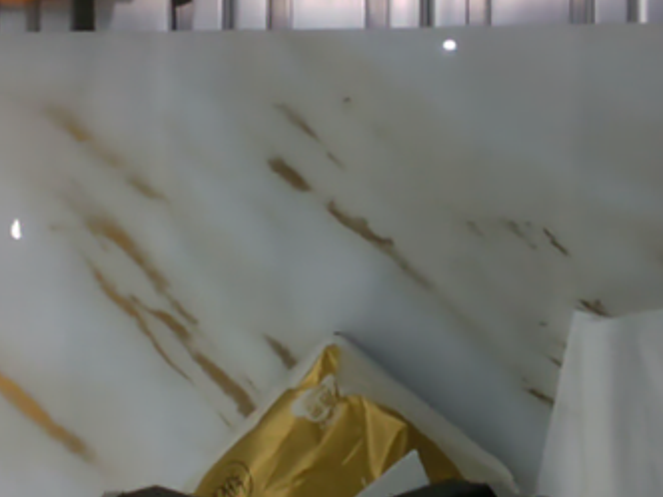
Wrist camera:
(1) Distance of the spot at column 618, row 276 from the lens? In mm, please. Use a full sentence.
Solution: From the lens, the spot at column 618, row 276 is about 345mm away.
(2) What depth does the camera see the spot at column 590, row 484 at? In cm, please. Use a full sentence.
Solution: The camera sees the spot at column 590, row 484 at a depth of 33.5cm.
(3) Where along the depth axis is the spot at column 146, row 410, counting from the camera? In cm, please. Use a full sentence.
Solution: The spot at column 146, row 410 appears at a camera distance of 35.4cm.
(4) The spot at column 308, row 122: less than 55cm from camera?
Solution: yep
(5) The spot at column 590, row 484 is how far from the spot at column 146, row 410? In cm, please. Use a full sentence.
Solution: Measured point to point, the spot at column 146, row 410 and the spot at column 590, row 484 are 17.0cm apart.
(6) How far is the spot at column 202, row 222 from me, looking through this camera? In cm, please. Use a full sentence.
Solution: From where the picture was taken, the spot at column 202, row 222 is about 35.5cm away.
